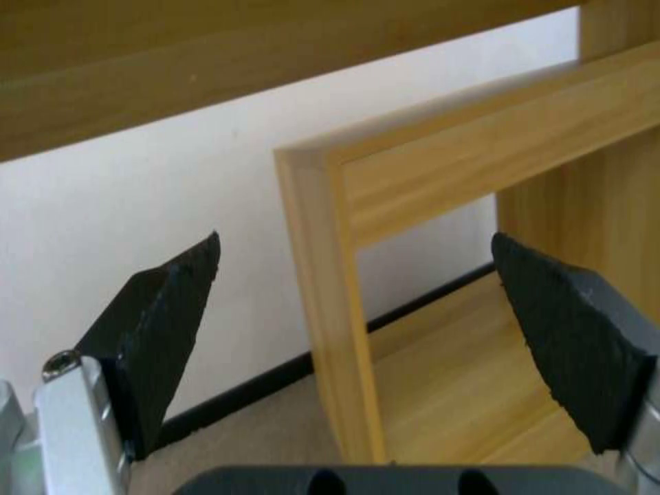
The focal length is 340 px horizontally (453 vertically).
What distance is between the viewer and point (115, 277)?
0.709 m

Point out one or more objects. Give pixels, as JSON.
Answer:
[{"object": "low wooden shelf", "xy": [330, 288]}]

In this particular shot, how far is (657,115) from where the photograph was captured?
45.6 centimetres

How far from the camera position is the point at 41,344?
0.686 meters

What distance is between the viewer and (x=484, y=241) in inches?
40.10

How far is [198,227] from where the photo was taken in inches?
29.08

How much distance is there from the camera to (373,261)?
90.4cm

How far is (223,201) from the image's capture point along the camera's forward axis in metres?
0.747
